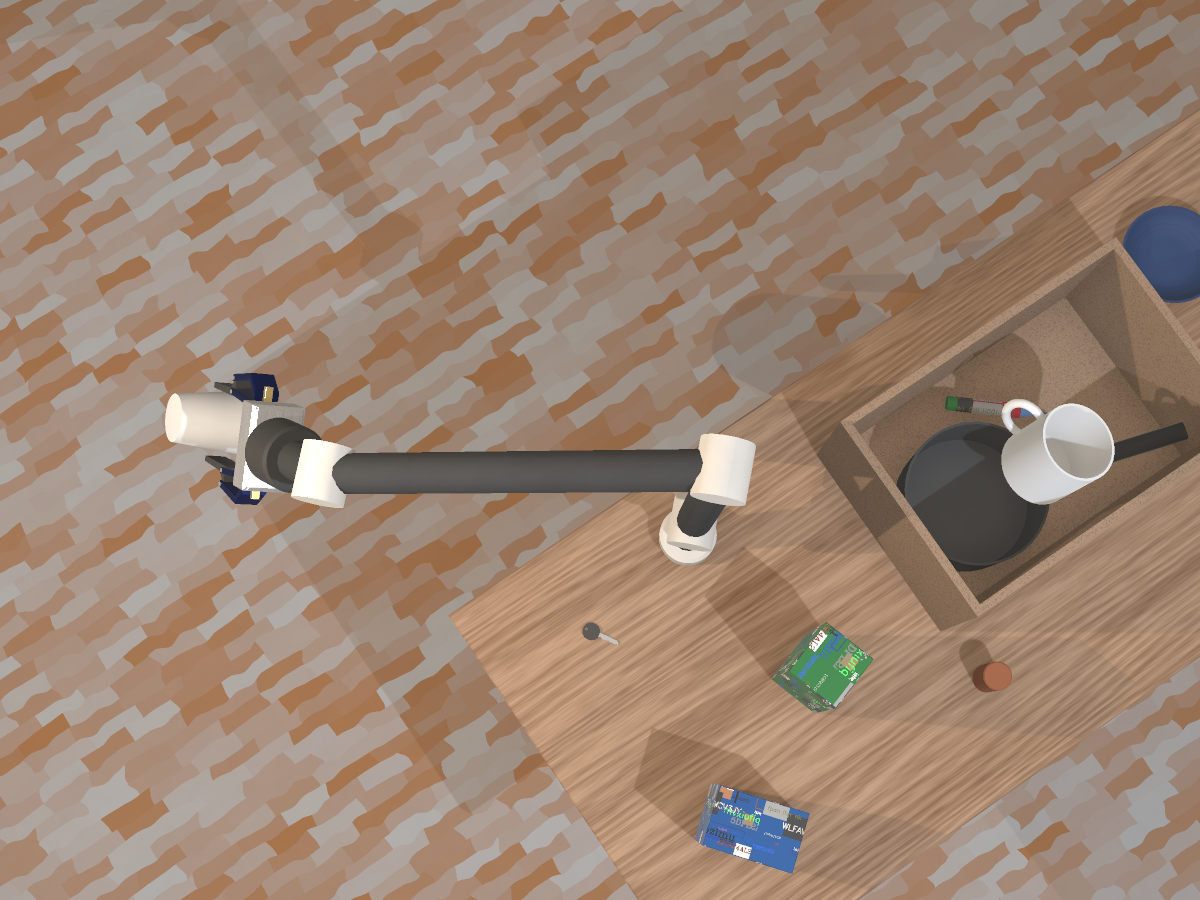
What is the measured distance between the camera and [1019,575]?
2.036 metres

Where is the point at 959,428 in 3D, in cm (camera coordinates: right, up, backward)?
(42.6, 2.5, -217.6)

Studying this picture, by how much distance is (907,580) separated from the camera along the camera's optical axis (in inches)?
87.04

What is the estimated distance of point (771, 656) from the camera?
2210 mm

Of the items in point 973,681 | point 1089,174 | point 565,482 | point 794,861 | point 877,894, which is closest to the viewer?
point 565,482

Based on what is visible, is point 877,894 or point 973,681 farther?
point 877,894

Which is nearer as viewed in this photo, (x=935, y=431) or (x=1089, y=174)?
(x=935, y=431)

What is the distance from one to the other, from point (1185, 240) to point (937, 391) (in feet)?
1.211

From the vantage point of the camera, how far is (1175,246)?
229.3 centimetres

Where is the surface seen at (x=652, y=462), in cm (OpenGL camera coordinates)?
(4.9, -1.2, -170.4)

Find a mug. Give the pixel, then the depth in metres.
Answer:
[1067,445], 2.135 metres

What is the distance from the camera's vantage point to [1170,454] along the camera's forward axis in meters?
2.250

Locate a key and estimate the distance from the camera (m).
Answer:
[596,633], 2.210 m

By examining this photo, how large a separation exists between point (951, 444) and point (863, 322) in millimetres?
967

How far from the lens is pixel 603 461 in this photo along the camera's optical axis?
1715 mm

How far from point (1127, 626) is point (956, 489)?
0.859 ft

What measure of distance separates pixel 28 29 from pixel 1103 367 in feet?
6.656

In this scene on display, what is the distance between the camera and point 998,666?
214.4 cm

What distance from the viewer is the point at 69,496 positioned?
3133 mm
